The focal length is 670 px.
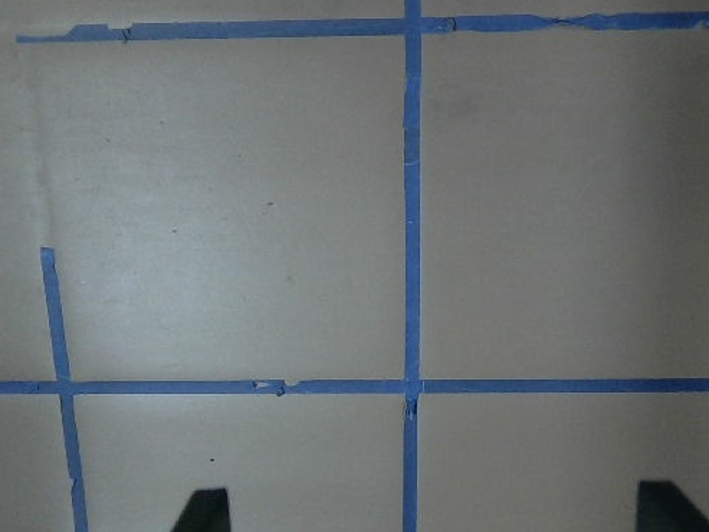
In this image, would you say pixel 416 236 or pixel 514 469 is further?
pixel 514 469

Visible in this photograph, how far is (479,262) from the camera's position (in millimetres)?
443

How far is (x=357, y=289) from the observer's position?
453 mm

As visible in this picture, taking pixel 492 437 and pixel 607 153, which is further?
pixel 492 437

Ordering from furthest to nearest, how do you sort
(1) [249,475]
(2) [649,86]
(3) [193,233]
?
(1) [249,475]
(3) [193,233]
(2) [649,86]

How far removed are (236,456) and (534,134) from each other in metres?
0.30

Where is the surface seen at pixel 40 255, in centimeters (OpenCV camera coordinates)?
(-21.2, -0.7, 46.0)

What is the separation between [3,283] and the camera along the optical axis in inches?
18.37

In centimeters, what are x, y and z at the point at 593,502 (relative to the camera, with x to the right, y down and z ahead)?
(17.3, 17.2, 48.1)

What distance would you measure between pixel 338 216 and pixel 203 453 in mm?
201

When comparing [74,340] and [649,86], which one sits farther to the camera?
[74,340]

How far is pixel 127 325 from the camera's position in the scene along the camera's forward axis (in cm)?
46.9

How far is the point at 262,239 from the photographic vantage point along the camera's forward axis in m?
0.45

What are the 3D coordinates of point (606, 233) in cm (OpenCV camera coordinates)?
(16.5, -2.1, 43.4)

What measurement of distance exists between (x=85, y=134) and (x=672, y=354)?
418mm

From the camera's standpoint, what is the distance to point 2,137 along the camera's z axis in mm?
442

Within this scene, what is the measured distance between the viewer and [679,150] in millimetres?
418

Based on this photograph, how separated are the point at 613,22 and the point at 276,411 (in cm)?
33.9

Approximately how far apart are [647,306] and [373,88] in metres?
0.23

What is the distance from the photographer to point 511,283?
0.45 metres

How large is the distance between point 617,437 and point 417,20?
0.32m

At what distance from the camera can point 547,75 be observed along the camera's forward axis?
0.41 m

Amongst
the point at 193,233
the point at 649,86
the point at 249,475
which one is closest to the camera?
the point at 649,86
